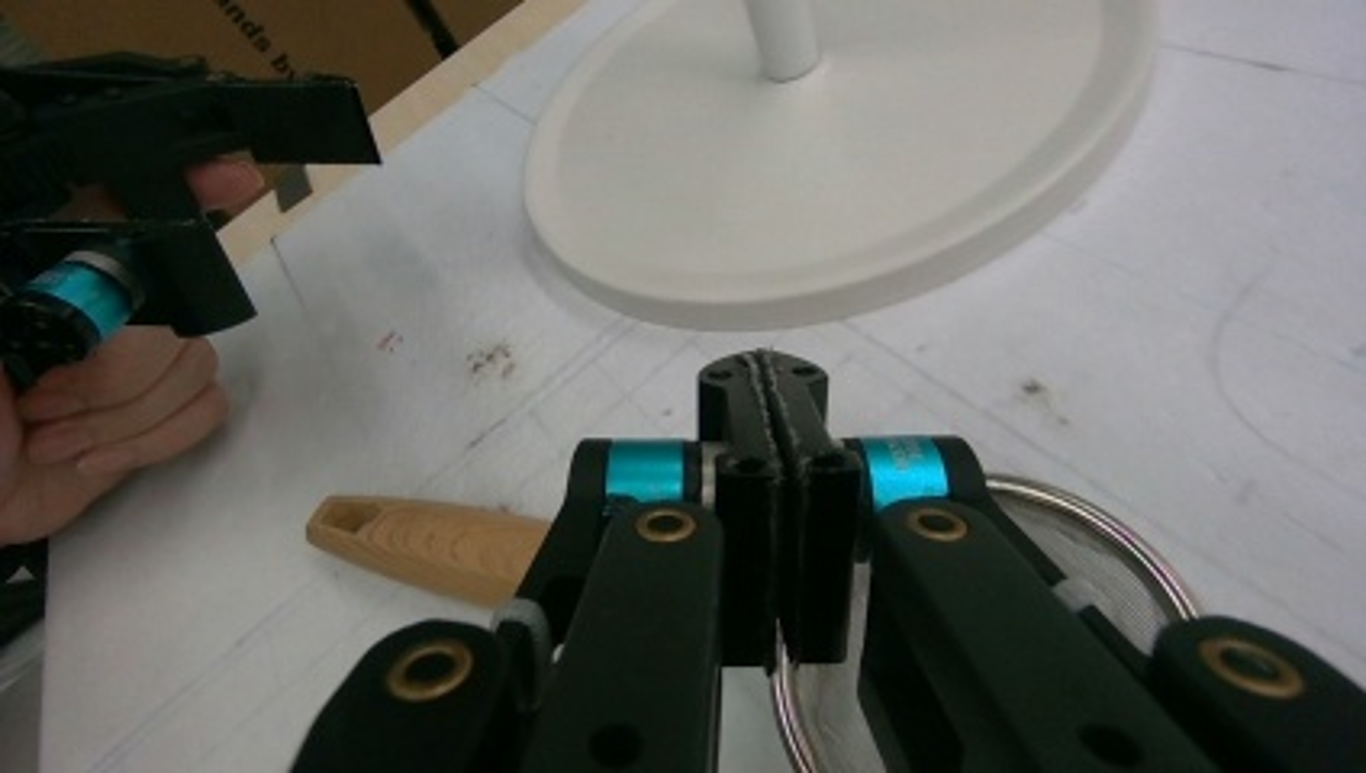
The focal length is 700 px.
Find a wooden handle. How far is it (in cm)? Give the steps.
Position in the image: (452, 549)
Edge pixels: (415, 586), (431, 503)
Size in the image = √((431 - 415)² + (586 - 503)²) = 85 px
Physical size ≈ 2.0 cm
Distance from the camera = focal length · physical size / size in the image = 700 · 2.0 / 85 = 16.5 cm
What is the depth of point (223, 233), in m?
0.400
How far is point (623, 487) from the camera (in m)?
0.080
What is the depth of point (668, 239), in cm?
21.3
